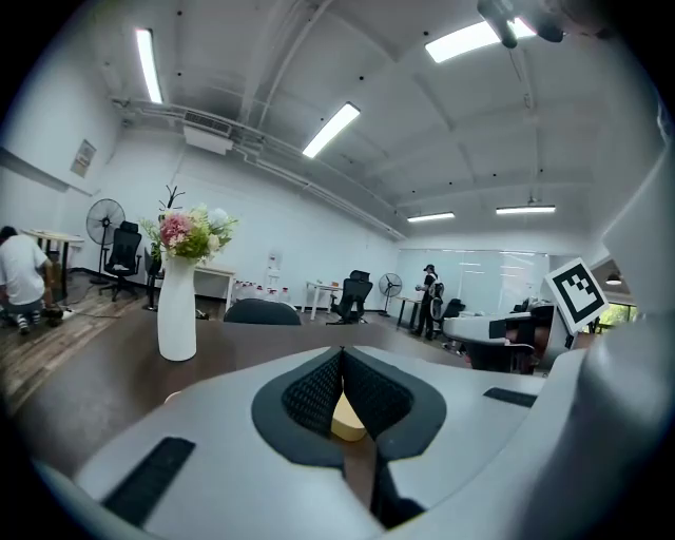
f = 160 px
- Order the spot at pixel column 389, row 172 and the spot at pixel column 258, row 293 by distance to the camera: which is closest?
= spot at pixel column 258, row 293
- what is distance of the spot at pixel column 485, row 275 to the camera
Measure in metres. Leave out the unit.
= 3.05
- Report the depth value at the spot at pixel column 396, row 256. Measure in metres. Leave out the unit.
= 5.29
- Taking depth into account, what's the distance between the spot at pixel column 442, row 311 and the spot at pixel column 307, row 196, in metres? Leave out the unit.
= 4.45
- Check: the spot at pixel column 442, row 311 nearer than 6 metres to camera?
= yes
